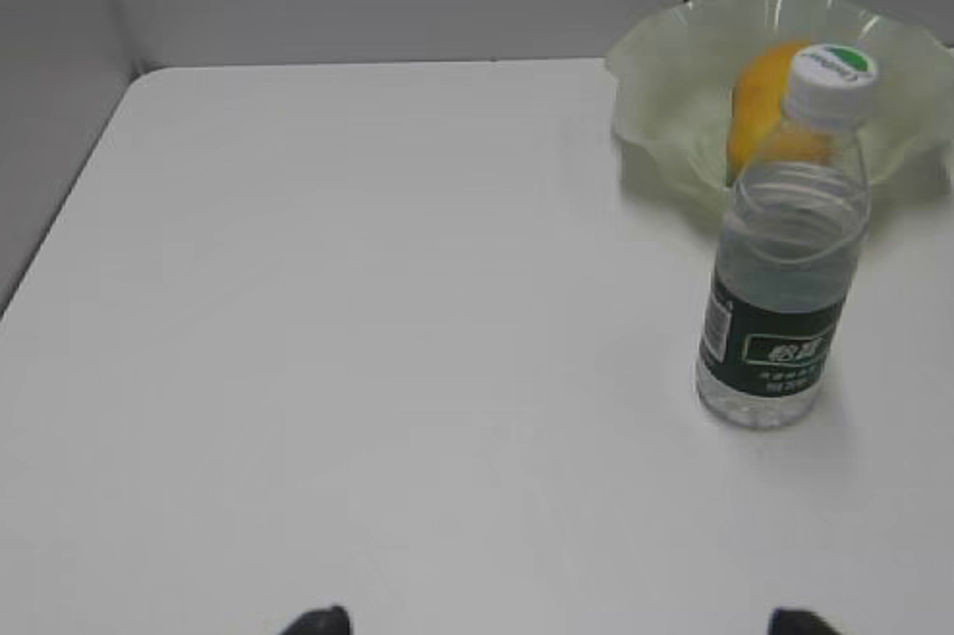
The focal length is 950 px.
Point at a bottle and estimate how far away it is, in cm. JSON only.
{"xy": [800, 197], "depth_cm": 36.2}
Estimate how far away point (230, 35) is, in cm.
67.3
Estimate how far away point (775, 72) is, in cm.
55.5
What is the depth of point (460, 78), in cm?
67.3
